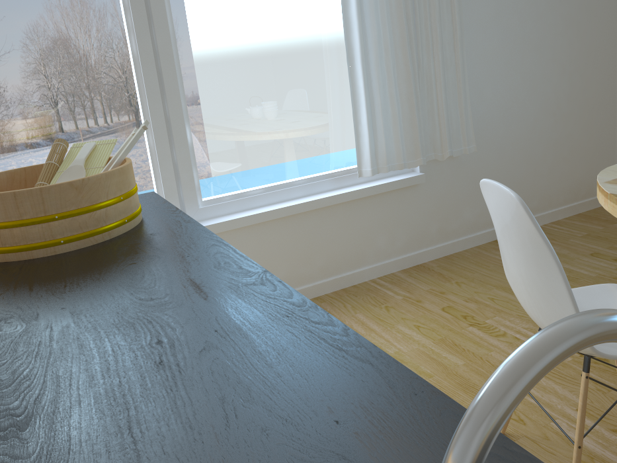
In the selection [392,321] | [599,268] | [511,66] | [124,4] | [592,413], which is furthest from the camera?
[511,66]

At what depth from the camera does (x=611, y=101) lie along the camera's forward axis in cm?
396

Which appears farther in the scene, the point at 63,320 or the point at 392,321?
the point at 392,321

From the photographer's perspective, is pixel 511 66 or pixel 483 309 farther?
pixel 511 66

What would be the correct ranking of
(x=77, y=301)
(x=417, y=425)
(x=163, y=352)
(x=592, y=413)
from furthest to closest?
(x=592, y=413) > (x=77, y=301) > (x=163, y=352) > (x=417, y=425)

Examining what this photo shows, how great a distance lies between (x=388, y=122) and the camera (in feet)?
10.0

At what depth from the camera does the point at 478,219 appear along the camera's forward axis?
3624mm

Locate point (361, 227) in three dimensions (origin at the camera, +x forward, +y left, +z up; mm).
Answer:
(3243, -293, 21)

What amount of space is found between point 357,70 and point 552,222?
1.85 meters

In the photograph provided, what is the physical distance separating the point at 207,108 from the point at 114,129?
446mm

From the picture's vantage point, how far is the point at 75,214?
1164 mm

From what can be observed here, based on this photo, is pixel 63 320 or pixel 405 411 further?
pixel 63 320

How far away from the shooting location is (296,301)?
81 centimetres

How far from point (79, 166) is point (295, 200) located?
5.72ft

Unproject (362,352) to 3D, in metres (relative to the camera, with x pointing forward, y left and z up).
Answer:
(0.66, -0.06, -0.13)

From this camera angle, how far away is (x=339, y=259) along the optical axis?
322 centimetres

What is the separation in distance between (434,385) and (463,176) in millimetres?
1601

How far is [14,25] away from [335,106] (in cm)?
156

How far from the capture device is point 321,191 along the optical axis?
3.15m

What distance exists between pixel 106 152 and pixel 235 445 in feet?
3.55

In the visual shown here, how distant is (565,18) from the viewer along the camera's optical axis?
3606 millimetres

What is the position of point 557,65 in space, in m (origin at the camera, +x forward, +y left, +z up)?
(3.66, -1.59, 1.06)

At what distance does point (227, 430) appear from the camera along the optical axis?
0.55 metres
